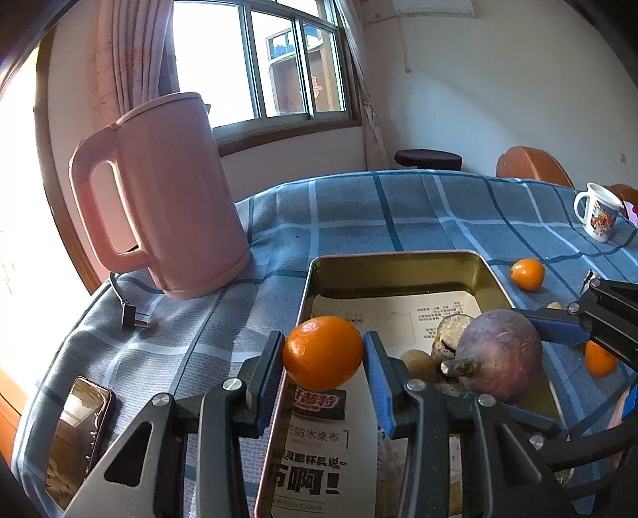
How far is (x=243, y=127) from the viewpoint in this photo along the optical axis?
1.100 meters

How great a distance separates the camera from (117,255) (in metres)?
0.197

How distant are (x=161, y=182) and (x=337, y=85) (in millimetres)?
2329

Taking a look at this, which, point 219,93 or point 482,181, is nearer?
point 482,181

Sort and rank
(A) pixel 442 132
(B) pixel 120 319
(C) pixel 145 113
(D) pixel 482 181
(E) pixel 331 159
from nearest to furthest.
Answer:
1. (C) pixel 145 113
2. (B) pixel 120 319
3. (D) pixel 482 181
4. (E) pixel 331 159
5. (A) pixel 442 132

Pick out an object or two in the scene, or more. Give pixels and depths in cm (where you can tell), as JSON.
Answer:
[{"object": "white mug", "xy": [597, 216]}, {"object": "phone", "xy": [77, 432]}, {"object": "tall pink kettle", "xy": [164, 191], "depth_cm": 20.2}, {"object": "tin tray", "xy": [395, 265], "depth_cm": 20.4}, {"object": "orange", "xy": [323, 353], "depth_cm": 9.9}, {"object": "blue checked tablecloth", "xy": [358, 214], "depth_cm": 33.7}]

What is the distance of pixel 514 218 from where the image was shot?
31.1 centimetres

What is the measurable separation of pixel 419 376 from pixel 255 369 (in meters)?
0.098

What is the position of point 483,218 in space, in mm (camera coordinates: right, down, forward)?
(252, -87, 315)

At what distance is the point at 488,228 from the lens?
0.296 metres

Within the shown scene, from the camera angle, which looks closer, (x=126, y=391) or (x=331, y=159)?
(x=126, y=391)

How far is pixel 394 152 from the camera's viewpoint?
2.315 metres

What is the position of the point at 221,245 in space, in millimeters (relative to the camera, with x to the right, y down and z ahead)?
(-115, -33, 265)

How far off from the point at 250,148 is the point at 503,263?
4.063 feet

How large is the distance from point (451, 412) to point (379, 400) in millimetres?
27

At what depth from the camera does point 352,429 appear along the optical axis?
126 millimetres

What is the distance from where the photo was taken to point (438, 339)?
0.143 meters

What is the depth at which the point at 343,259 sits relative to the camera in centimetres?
20.4
